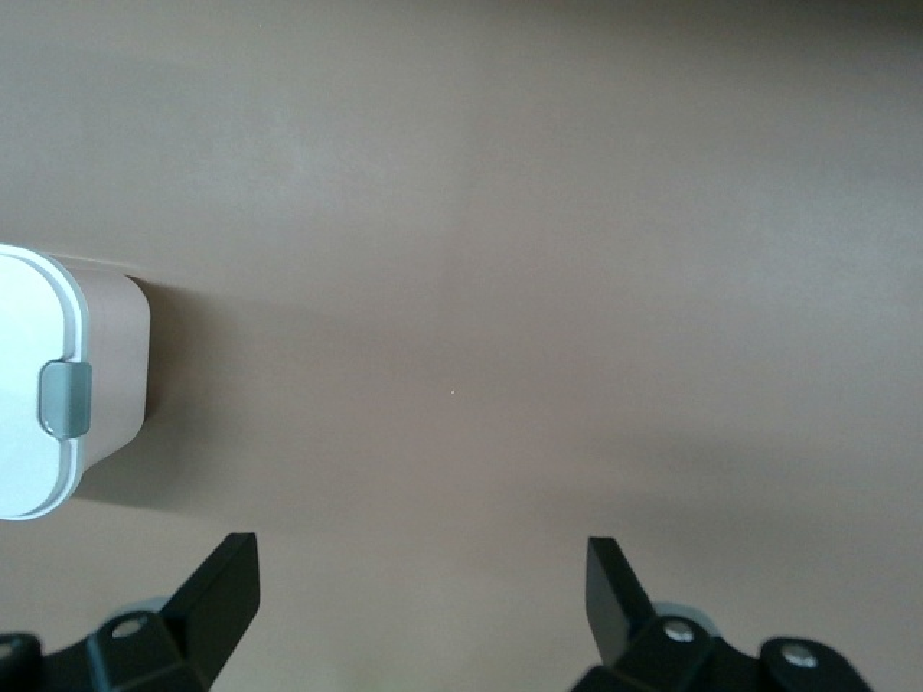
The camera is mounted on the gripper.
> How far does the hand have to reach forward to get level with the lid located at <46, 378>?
about 28.0 cm
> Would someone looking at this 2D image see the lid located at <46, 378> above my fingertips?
yes
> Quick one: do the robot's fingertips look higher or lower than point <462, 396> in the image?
lower
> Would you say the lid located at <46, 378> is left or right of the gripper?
left
